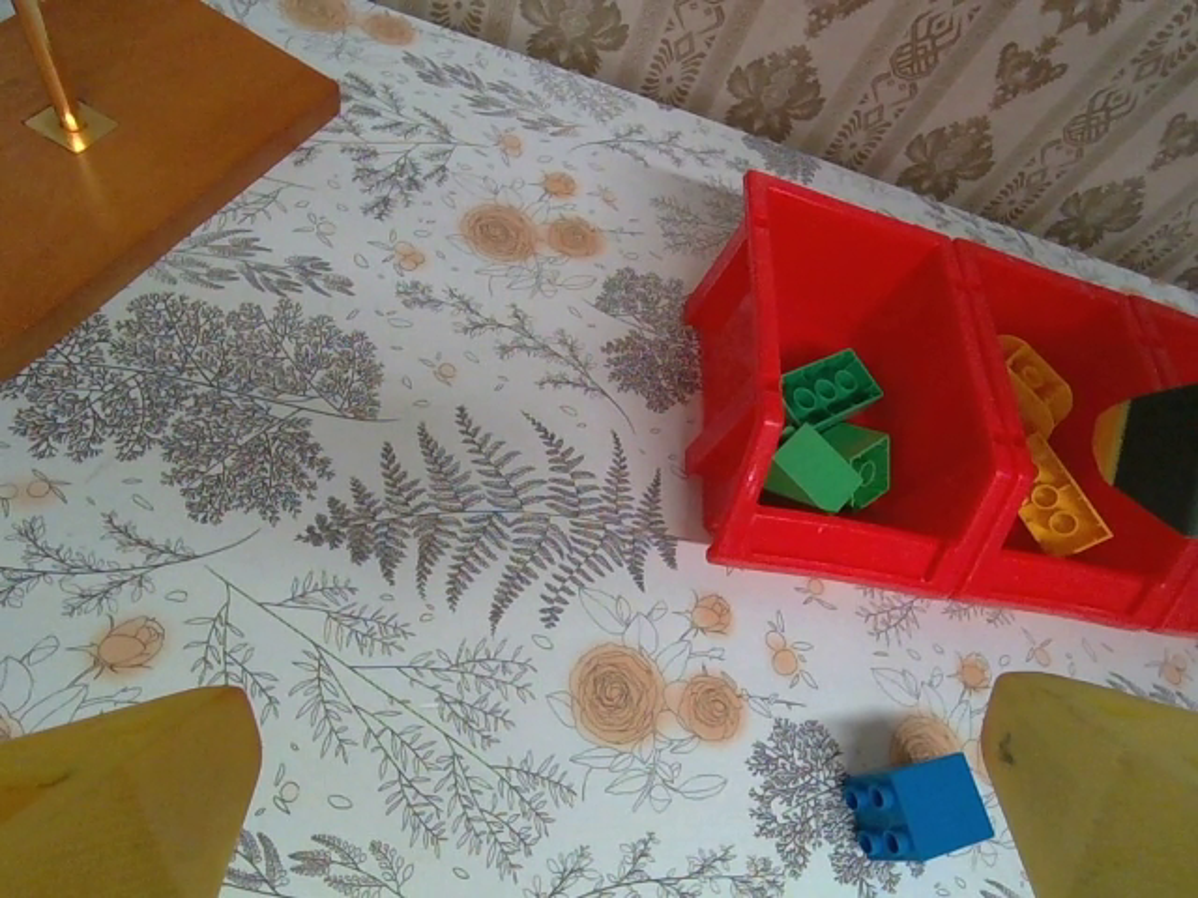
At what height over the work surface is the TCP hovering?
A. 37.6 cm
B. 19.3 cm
B
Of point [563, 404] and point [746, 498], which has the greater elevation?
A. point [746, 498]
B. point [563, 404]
A
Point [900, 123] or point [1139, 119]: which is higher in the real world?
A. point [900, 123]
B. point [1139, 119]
B
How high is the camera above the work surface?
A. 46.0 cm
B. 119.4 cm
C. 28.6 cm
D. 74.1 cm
C
